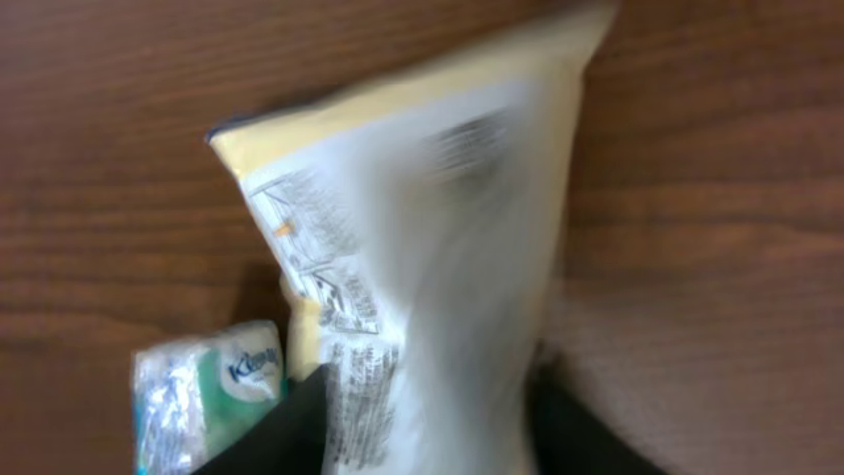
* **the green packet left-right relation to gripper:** left
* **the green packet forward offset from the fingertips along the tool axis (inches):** 1.3
